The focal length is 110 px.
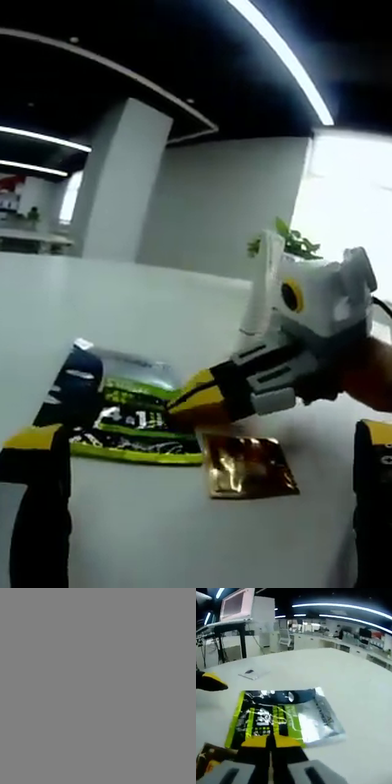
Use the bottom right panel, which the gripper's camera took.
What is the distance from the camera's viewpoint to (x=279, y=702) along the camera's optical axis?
190 millimetres

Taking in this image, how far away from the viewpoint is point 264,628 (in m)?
3.831

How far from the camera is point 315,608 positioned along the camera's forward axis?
4101 mm

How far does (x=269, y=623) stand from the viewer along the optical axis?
12.563ft

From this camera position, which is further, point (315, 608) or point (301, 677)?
point (315, 608)

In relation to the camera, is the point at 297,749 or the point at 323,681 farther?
the point at 323,681

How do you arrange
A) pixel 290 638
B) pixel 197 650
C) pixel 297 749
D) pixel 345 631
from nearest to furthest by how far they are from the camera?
pixel 297 749, pixel 197 650, pixel 290 638, pixel 345 631

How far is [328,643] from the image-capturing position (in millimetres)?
2605

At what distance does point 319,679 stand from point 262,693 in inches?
6.44

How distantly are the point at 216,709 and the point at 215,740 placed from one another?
7.0cm

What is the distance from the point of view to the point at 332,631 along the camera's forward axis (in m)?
4.325

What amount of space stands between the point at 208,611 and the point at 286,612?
475.1cm

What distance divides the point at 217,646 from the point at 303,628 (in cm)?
435.1

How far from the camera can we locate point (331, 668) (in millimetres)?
399

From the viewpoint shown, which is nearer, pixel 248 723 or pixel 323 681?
pixel 248 723

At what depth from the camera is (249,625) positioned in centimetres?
355.2

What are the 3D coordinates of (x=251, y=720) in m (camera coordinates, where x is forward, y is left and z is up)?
(0.145, 0.061, -0.051)

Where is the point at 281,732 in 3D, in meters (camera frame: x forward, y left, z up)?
(0.136, 0.015, -0.062)

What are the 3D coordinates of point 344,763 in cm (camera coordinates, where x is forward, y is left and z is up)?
(10.0, -7.2, -9.3)

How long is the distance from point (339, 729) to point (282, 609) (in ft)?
19.431

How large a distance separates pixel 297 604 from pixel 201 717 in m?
5.629

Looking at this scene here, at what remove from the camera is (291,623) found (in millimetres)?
4775

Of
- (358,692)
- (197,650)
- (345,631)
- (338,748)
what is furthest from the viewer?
(345,631)
